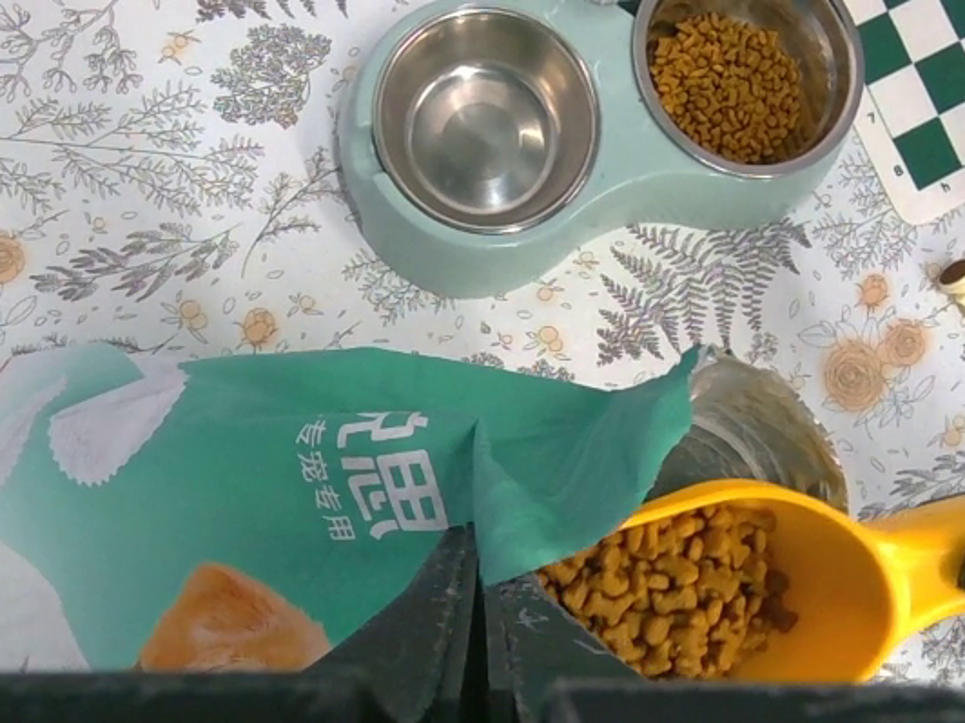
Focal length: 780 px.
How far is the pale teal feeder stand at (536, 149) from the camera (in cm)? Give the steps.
True size ≈ 27.1 cm
Edge pixels: (340, 149), (838, 149)
Apparent size = 838 - 340 = 498 px
Depth = focal length · true size / apparent size = 780 · 27.1 / 498 = 42.4 cm
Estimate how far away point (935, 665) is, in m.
0.488
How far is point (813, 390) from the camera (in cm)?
48.1
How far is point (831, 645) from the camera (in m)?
0.187
